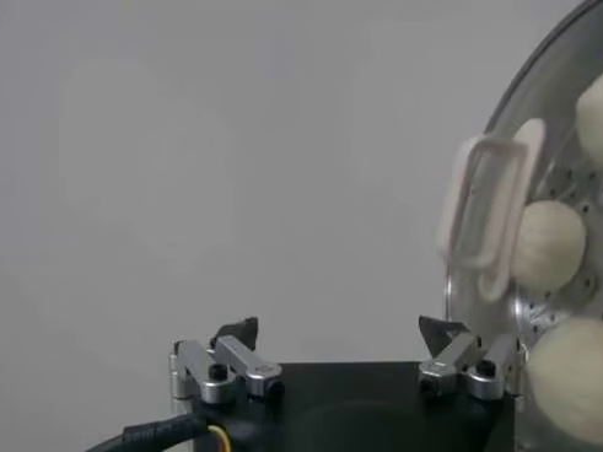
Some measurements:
Q: Which is closest to the camera between pixel (446,119) and pixel (493,268)?
A: pixel (493,268)
Q: does pixel (420,232) sit further than 20 inches away from the lens
A: yes
Q: How far does pixel (285,322) lie from the point of view of this shot?
A: 25.7 inches
Q: the depth at pixel (138,165)?
A: 24.3 inches
Q: Quick check: how far is pixel (260,28) from pixel (493,268)?
A: 19.5 inches
